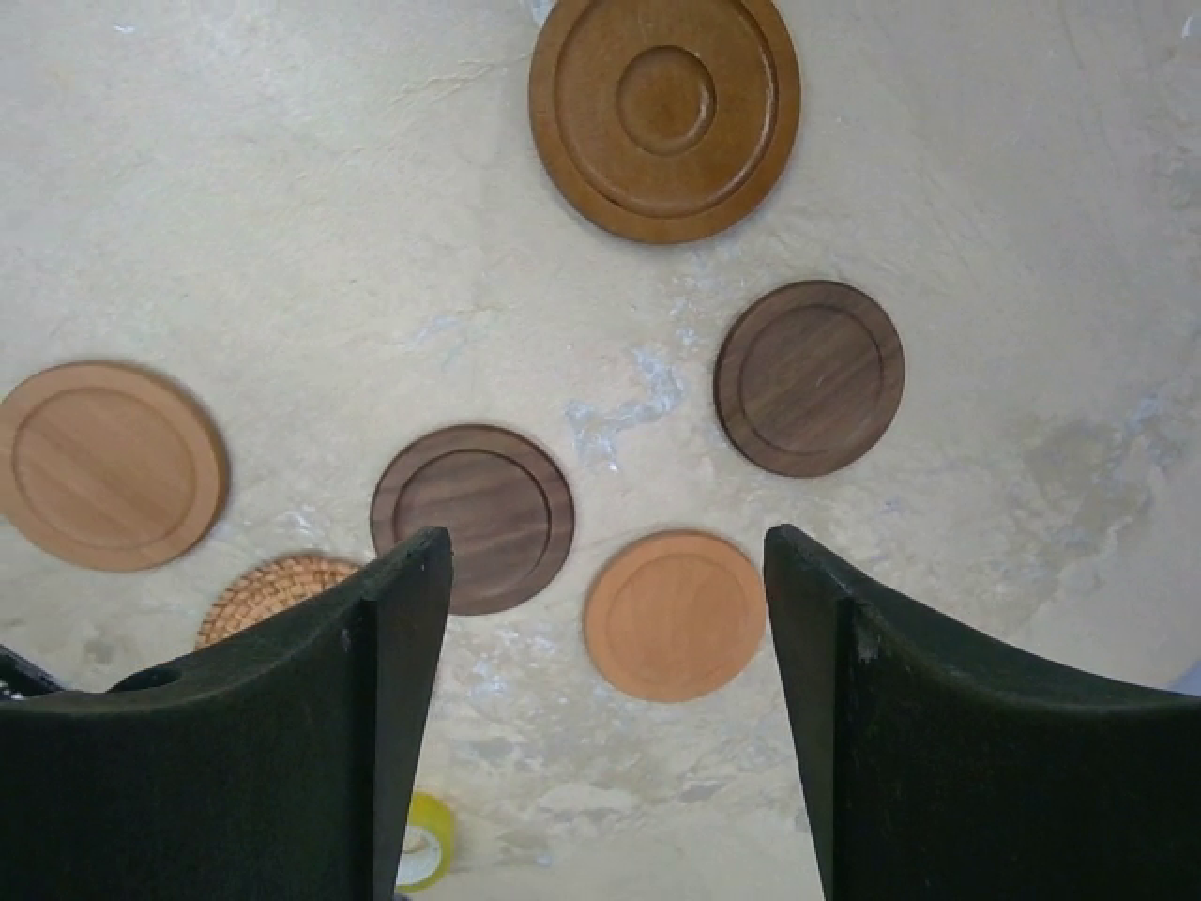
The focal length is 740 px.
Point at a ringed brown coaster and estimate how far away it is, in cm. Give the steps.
Pixel: (665, 102)
Opposite edges: (532, 122), (798, 122)
Size in pixels = 798 − 532 = 266 px
Real size ≈ 10.8 cm
Depth = focal length × real size / size in pixels = 740 × 10.8 / 266 = 30.0 cm
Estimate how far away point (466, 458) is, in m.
0.322
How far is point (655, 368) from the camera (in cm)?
32.9
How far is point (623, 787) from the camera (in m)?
0.387
